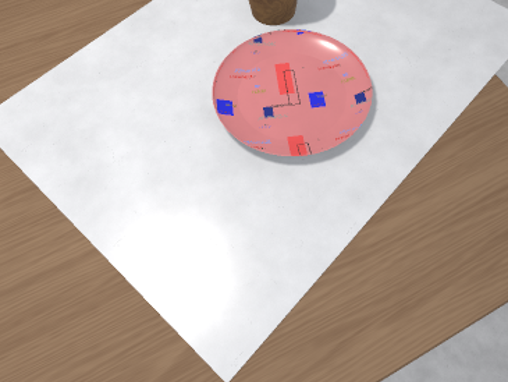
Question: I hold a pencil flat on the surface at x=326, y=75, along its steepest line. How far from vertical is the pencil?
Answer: 90 deg

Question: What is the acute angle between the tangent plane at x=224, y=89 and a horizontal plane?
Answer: 24 deg

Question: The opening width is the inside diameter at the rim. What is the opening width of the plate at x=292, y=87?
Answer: 8 in

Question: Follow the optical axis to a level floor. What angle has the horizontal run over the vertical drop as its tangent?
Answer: 27 deg

